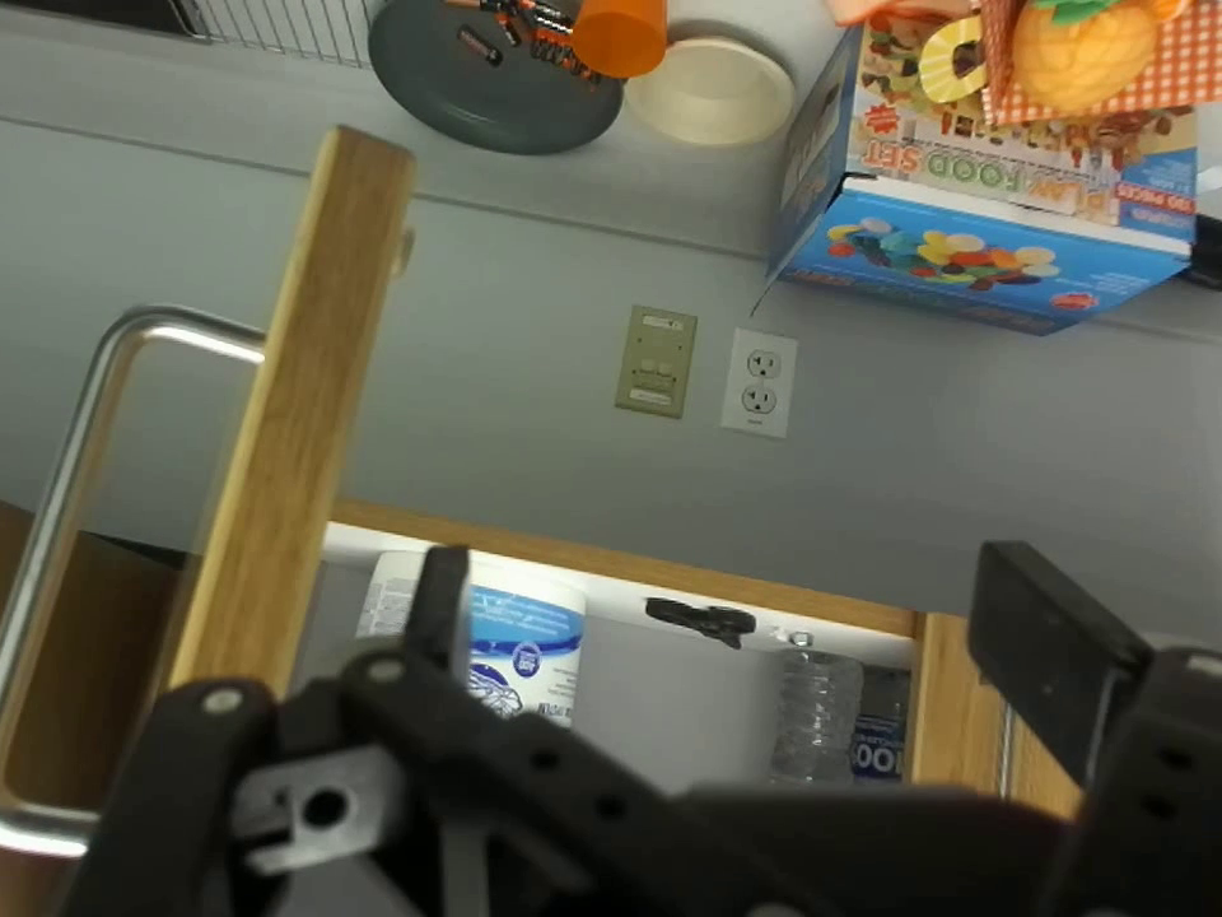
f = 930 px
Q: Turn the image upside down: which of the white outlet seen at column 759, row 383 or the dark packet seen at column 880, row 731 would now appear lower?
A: The white outlet.
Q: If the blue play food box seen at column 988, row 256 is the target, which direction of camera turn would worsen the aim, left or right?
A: Left.
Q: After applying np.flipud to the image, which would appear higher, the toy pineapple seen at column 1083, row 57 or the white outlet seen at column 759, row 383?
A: The white outlet.
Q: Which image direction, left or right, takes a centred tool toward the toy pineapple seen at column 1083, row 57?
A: Right.
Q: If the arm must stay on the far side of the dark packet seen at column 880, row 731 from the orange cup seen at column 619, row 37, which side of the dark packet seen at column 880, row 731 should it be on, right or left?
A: Right.
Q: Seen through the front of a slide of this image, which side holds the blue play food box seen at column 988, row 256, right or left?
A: Right.
